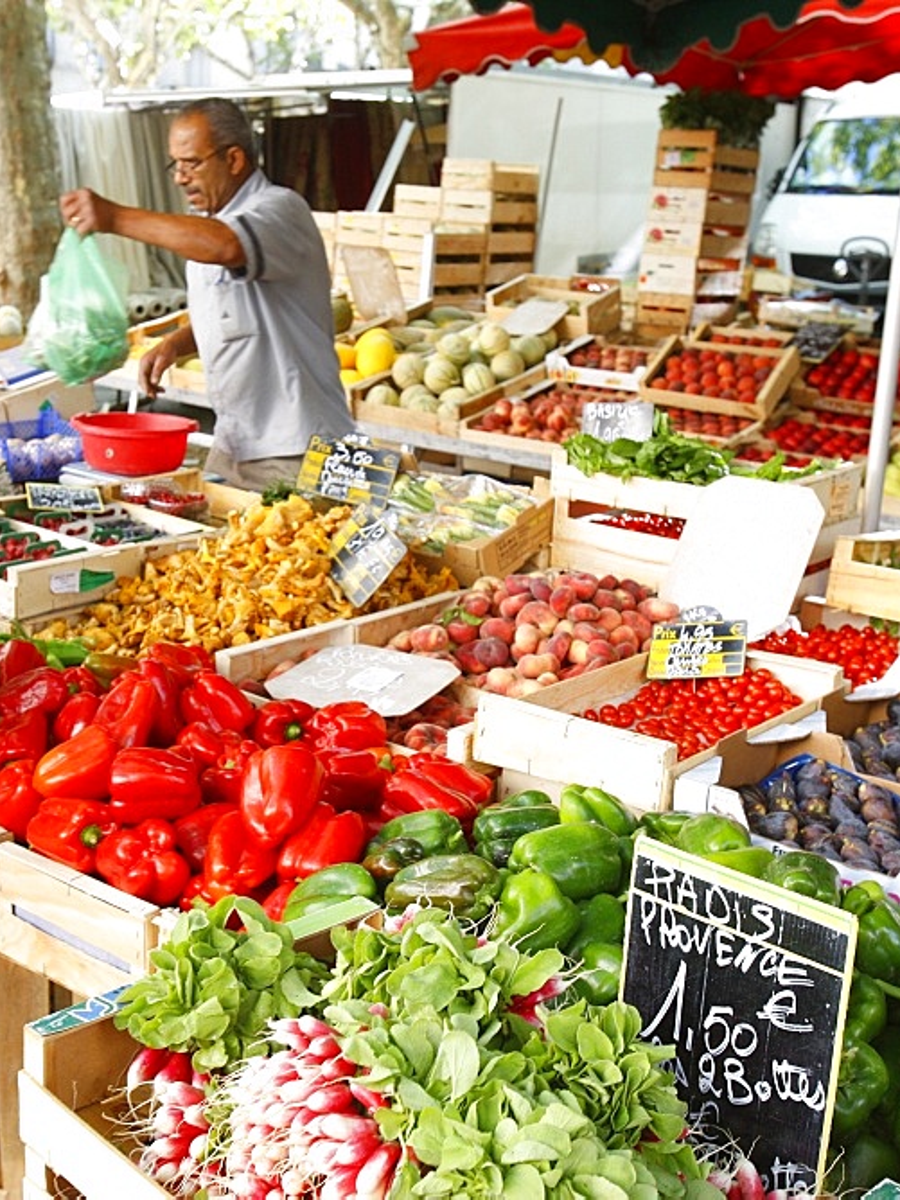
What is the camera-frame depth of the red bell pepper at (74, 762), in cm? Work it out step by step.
Opposite edges: (37, 762), (112, 762)
Real size parallel to the image plane ≈ 15.5 cm
Apparent size = 112 − 37 = 75 px
Focal length ≈ 1370 px
Distance = focal length × real size ÷ apparent size = 1370 × 15.5 ÷ 75 = 283.1 cm
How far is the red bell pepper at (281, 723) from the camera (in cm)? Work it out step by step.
Opposite edges: (256, 714), (314, 714)
Real size parallel to the image plane ≈ 13.0 cm
Apparent size = 314 − 256 = 58 px
Distance = focal length × real size ÷ apparent size = 1370 × 13.0 ÷ 58 = 307.1 cm
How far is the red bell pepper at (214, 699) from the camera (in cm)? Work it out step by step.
Opposite edges: (182, 692), (256, 714)
Real size parallel to the image plane ≈ 17.6 cm
Apparent size = √((256 − 182)² + (714 − 692)²) = 77 px
Distance = focal length × real size ÷ apparent size = 1370 × 17.6 ÷ 77 = 313.1 cm
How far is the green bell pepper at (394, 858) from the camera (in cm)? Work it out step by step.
Opposite edges: (368, 872), (416, 839)
Real size parallel to the image plane ≈ 10.3 cm
Apparent size = √((416 − 368)² + (872 − 839)²) = 58 px
Distance = focal length × real size ÷ apparent size = 1370 × 10.3 ÷ 58 = 243.3 cm
